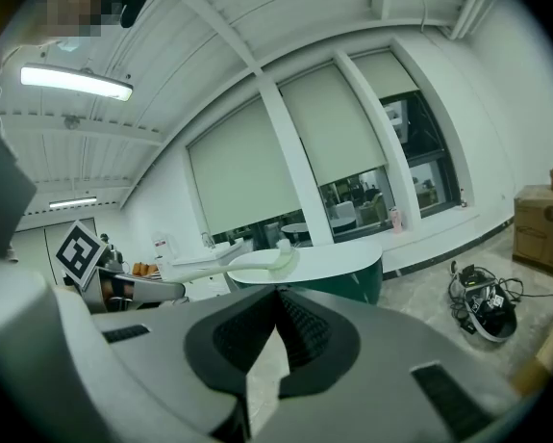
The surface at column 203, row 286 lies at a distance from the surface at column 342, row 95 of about 2.67 metres.
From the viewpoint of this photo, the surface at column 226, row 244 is 1.76 metres away.
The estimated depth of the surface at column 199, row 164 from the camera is 2.04 metres.
